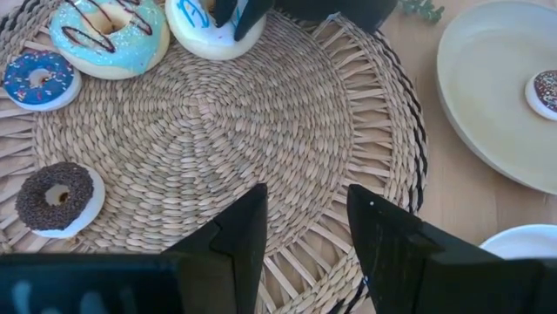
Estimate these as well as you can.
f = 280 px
1. What's the additional depth of the surface at <143, 215> compared with the surface at <414, 236> in cm?
13.6 centimetres
2. depth of the surface at <177, 203>
(Unit: cm)
20.7 centimetres
3. Let me know the depth of the surface at <302, 292>. (Unit: cm)
19.5 centimetres
4. Give me the depth of the surface at <212, 75>. (Unit: cm)
24.4 centimetres
5. How far do you reckon the surface at <227, 131> is from the surface at <414, 236> in cm?
18.2 centimetres
6. So how far away from us is the surface at <227, 131> in this picture in cm?
22.8 centimetres
7. what is distance of the surface at <234, 31> to the camera
(Unit: cm)
22.7 centimetres
8. What is the true 3D distance from the surface at <234, 31> to the surface at <177, 203> in cm?
14.2 centimetres
